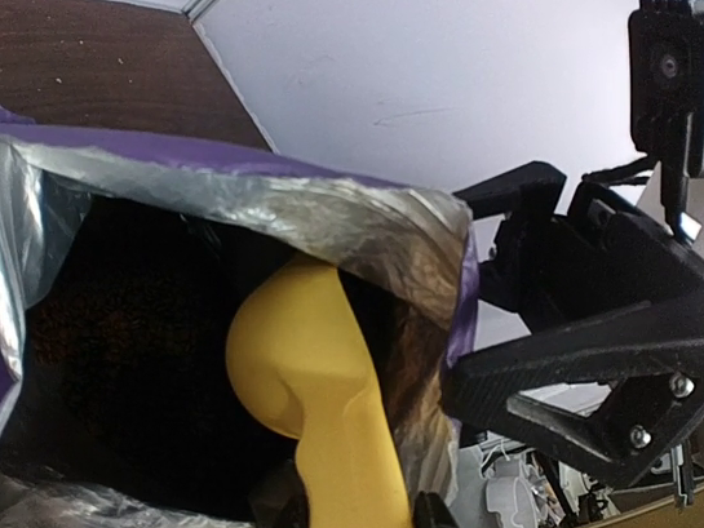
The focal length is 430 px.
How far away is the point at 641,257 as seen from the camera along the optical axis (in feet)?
0.398

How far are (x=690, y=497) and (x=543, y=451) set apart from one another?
27.69 inches

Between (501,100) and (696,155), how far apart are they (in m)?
0.555

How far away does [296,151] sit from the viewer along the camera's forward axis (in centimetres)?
72.5

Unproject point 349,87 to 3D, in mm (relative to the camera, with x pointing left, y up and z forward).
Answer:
(5, 285, 663)

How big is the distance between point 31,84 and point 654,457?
52.7 cm

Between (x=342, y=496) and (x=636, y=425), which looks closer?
(x=342, y=496)

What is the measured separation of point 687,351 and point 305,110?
0.694 meters

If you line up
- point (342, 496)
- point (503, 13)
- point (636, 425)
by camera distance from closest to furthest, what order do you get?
point (342, 496)
point (636, 425)
point (503, 13)

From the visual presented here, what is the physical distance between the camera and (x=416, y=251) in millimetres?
126

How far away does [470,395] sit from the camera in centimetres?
9.0

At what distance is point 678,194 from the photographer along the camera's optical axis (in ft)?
0.364

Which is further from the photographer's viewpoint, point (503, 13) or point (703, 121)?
point (503, 13)

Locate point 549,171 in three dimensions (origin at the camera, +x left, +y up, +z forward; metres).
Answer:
(-0.080, 0.039, 0.162)

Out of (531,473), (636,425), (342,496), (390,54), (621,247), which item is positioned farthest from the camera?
(531,473)

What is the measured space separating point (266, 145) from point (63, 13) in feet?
1.203

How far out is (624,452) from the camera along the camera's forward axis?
104 millimetres

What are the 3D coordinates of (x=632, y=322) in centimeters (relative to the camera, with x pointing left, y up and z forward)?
(-6.9, -1.3, 9.1)

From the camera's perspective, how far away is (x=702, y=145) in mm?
95

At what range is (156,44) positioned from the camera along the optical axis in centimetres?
53.6

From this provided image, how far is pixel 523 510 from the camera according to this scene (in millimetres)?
697

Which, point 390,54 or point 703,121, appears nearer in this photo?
point 703,121

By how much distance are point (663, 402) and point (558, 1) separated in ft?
2.093
